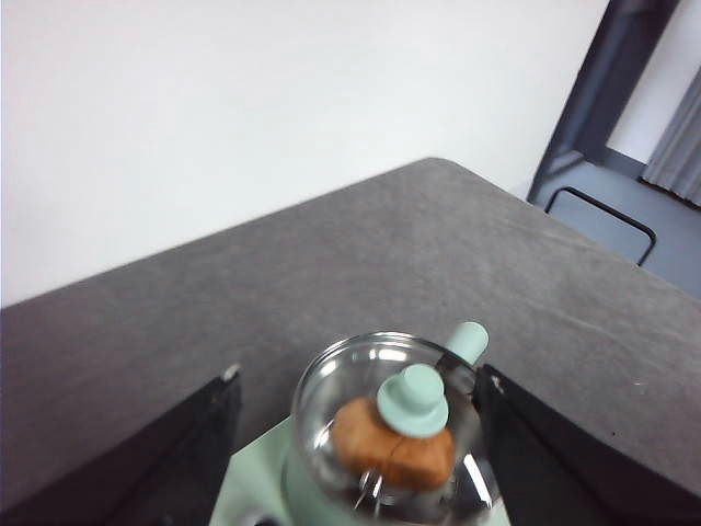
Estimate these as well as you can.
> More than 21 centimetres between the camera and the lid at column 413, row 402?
Yep.
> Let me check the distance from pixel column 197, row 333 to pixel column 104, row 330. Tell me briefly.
Looks like 9.4 centimetres.
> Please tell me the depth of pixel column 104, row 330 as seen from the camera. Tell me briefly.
I'd say 53.3 centimetres.
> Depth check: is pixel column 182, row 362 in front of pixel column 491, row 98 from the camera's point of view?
Yep.
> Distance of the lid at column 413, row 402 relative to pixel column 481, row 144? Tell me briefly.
My estimate is 93.4 centimetres.
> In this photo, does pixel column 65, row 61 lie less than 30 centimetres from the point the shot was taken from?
Nope.
